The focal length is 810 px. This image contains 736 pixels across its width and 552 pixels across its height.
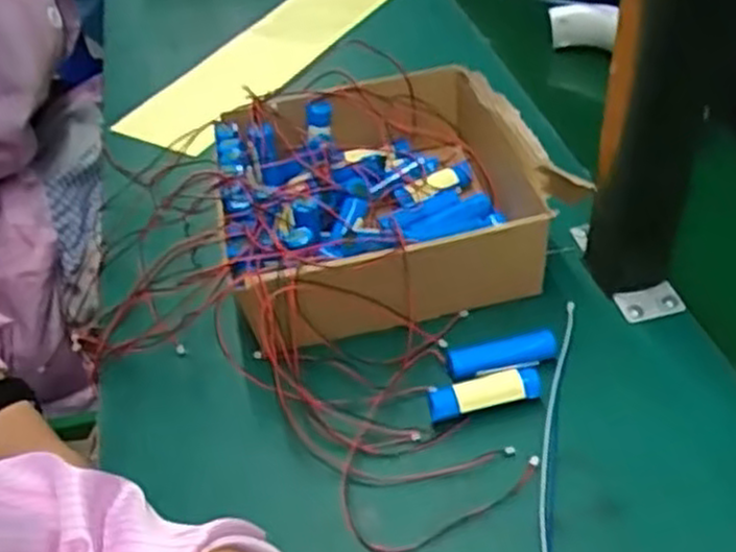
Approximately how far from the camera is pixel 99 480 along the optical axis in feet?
1.103

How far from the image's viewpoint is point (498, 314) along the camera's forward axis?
1.796 ft

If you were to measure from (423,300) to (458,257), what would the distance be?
40mm

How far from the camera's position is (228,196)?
549mm

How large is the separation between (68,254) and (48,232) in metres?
0.041

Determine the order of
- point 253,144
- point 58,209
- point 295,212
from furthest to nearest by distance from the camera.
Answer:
point 58,209, point 253,144, point 295,212

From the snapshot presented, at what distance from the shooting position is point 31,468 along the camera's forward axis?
0.361 m

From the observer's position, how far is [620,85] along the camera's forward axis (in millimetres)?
474

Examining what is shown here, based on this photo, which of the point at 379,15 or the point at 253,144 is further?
the point at 379,15

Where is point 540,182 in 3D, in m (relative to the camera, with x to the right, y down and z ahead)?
(0.111, -0.060, 0.522)

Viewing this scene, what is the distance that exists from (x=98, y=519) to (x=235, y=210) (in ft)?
0.832

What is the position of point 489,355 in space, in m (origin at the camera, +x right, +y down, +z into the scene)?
(0.076, 0.050, 0.502)

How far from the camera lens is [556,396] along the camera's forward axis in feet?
1.633

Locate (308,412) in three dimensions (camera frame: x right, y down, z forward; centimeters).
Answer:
(-3.6, 8.2, 48.3)

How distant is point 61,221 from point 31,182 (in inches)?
1.89

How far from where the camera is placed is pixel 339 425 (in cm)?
47.9

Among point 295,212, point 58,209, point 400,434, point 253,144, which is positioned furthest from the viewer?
point 58,209

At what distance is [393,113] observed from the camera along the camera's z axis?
63.6cm

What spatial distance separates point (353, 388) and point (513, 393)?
3.86 inches

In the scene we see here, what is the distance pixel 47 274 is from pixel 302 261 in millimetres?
386

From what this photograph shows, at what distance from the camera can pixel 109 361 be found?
1.750ft

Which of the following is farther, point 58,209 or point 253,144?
point 58,209

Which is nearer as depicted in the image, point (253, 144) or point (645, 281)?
point (645, 281)
